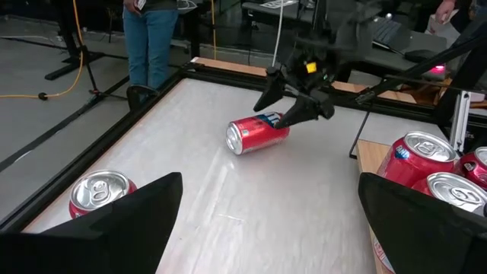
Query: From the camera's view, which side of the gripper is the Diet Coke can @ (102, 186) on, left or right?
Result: Left
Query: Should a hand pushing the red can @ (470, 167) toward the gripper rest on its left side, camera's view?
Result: No
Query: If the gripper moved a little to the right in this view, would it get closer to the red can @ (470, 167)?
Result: Yes
